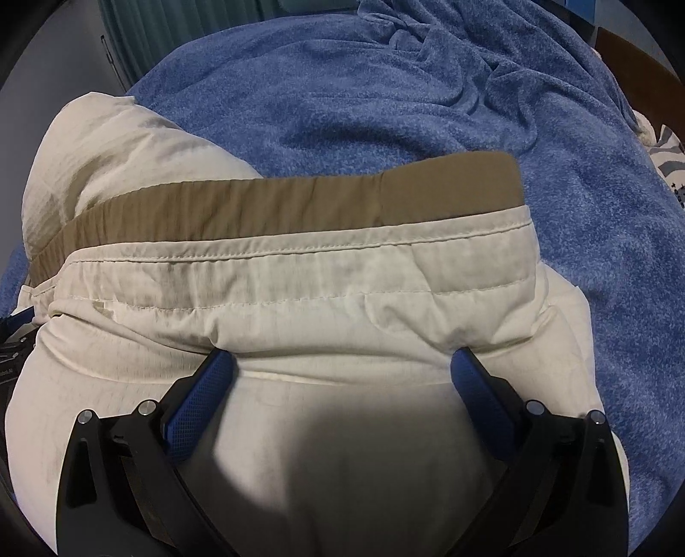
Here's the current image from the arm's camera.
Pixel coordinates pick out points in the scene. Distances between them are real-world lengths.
Query: Quick check: how far is pixel [448, 129] from pixel [383, 115]?
Result: 53 mm
Query: How far back from the lens is pixel [269, 134]?
Result: 207 mm
Query: Estimate how far from the lens pixel [448, 129] is.
Result: 173 mm
Query: Camera-to-pixel [383, 115] range?
Result: 171 mm
Query: Distance of pixel [317, 103] from the lens?
Result: 188 mm
Query: closer to camera: pixel [384, 381] or pixel [543, 250]?
Result: Pixel [384, 381]
